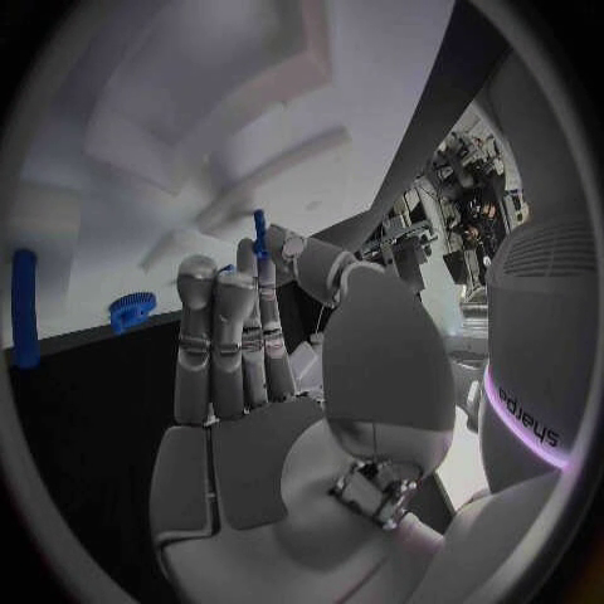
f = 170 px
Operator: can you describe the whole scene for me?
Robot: a grey and white robot hand with jointed fingers is seen through a round fisheye view, with its fingertips around a small blue part. other blue parts, including a toothed one and a long rod, are off to the left near a black surface and a big pale one. on the right there's a robot arm with a glowing purple ring, and some cluttered equipment behind it.
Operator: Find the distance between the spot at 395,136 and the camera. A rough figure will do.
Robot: 90 millimeters
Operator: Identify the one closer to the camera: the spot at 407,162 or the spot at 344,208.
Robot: the spot at 407,162
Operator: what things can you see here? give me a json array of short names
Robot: ["robot hand", "blue gear-like part", "blue rod", "small blue peg", "white surface", "black surface", "robot arm", "cluttered background equipment"]
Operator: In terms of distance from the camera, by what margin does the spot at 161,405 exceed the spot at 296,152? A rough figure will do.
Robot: 437 millimeters
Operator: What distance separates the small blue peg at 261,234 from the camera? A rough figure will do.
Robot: 113 millimeters
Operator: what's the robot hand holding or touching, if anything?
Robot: a small blue peg
